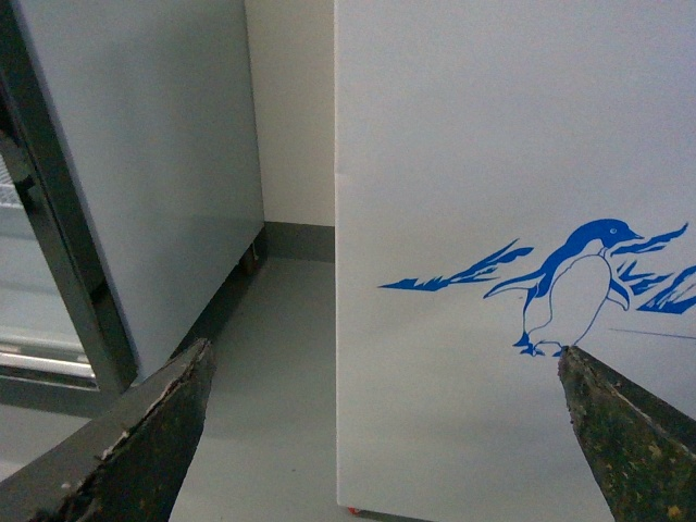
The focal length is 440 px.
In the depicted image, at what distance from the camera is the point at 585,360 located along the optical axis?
91mm

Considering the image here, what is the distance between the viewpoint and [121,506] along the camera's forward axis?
0.217 ft

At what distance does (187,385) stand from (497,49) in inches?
9.67

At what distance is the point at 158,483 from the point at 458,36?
25.5 centimetres

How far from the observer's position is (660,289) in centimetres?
30.8

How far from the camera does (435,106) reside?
10.40 inches

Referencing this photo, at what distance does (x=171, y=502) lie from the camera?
0.083 meters

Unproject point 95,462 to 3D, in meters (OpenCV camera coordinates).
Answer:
(-0.036, 0.028, 0.062)

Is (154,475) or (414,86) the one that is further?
(414,86)

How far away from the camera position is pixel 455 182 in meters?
0.291

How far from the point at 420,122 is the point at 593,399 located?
21.9 cm

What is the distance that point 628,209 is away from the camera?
279mm

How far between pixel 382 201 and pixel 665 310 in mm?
224

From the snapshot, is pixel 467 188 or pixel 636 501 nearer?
pixel 636 501

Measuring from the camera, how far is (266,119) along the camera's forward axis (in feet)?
3.120

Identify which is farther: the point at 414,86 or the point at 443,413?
the point at 443,413

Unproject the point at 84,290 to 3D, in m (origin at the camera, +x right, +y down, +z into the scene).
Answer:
(-0.313, 0.028, 0.512)
